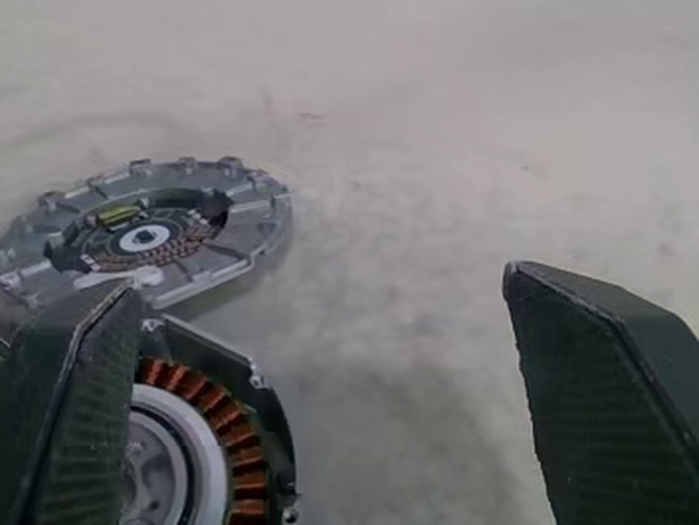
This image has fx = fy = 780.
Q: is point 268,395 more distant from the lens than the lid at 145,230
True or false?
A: False.
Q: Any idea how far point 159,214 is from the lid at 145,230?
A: I get 1.2 cm.
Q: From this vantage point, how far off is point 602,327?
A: Roughly 8.3 cm from the viewpoint.
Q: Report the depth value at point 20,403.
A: The depth is 6.8 cm.
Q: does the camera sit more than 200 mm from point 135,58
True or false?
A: True.
